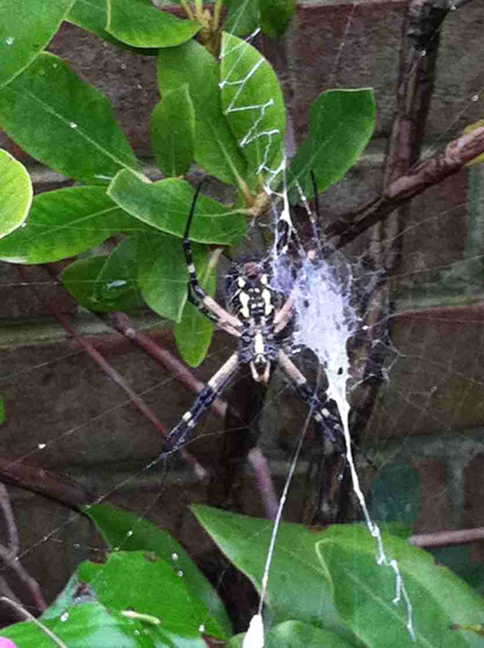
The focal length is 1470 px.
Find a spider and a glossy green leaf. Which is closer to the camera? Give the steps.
Spider: pixel (254, 338), depth ≈ 37.2 cm
Glossy green leaf: pixel (286, 565), depth ≈ 32.6 cm
Compare the depths: 32.6 < 37.2
Closer: glossy green leaf
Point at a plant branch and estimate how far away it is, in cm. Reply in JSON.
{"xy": [120, 383], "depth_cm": 40.6}
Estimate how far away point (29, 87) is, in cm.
30.7
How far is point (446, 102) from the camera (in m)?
0.419
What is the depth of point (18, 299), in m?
0.438
